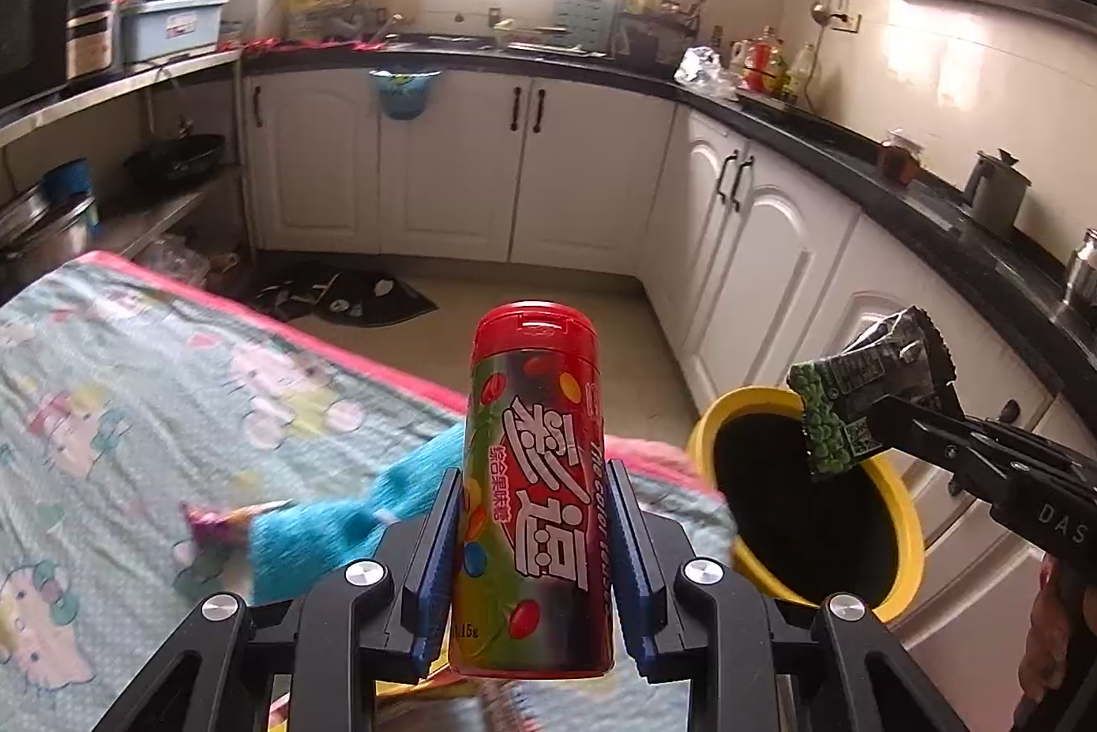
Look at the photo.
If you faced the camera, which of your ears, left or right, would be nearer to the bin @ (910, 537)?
Left
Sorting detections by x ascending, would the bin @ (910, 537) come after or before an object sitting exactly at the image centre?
After
